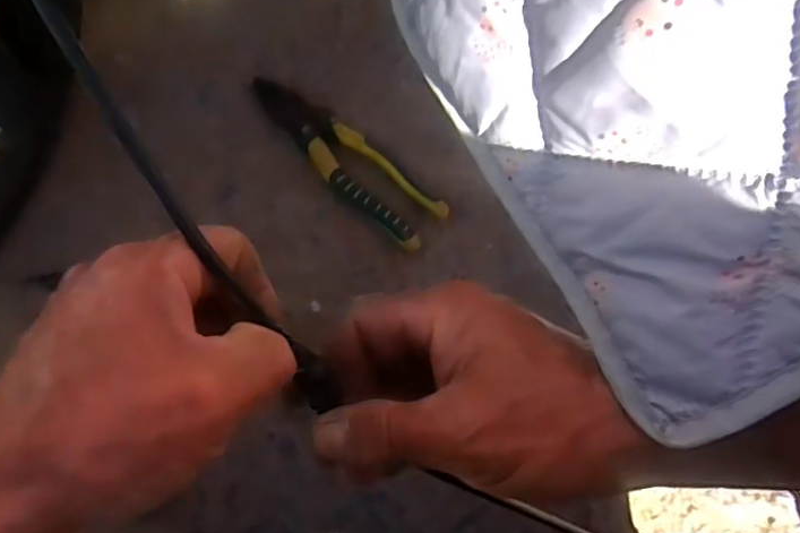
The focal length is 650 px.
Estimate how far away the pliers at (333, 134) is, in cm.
54.1
